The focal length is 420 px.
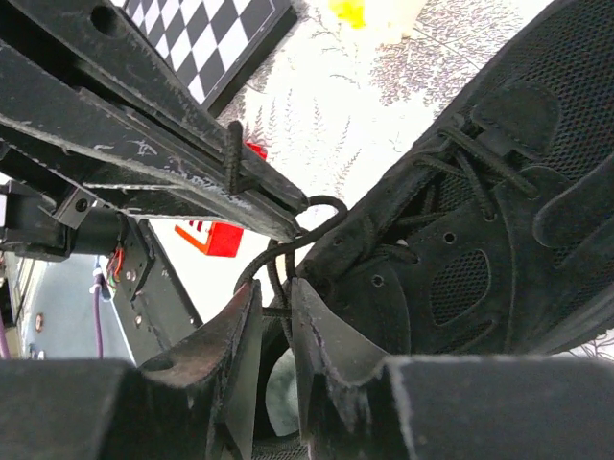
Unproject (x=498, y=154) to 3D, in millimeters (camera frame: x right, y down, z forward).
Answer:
(68, -27, 152)

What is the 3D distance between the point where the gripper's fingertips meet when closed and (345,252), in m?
0.03

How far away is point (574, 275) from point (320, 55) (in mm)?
244

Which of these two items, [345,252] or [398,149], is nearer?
[345,252]

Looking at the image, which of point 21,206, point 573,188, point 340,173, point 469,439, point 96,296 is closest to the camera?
point 469,439

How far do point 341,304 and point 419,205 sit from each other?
0.05 meters

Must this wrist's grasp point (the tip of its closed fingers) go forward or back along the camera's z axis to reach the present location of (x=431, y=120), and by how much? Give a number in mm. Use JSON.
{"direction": "forward", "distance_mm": 106}

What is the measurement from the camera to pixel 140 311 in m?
0.48

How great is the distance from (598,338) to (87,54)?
22.5cm

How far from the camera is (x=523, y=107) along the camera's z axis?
15.0 cm

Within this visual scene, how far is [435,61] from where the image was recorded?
0.26 m

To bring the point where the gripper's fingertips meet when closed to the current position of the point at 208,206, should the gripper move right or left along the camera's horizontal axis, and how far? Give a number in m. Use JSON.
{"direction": "left", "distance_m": 0.024}

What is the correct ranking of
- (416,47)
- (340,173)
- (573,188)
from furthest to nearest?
(340,173)
(416,47)
(573,188)

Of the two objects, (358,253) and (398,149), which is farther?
(398,149)

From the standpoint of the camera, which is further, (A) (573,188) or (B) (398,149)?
(B) (398,149)

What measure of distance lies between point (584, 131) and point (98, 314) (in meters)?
0.59

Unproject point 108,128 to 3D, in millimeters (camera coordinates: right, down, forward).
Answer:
(-56, -29, 114)

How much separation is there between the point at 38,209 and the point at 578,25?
480 mm

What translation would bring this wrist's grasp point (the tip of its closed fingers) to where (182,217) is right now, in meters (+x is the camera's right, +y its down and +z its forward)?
(-0.036, -0.025, 0.007)

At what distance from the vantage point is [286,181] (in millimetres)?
132

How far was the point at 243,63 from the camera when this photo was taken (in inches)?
14.08

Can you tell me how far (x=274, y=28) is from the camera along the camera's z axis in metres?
0.34

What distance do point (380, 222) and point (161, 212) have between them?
85 millimetres

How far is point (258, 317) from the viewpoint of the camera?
4.72 inches

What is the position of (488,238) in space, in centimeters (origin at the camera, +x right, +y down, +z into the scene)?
(6.4, 0.3, 15.2)

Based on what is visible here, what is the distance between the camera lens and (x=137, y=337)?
47.8 cm

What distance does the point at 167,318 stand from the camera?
1.435 ft
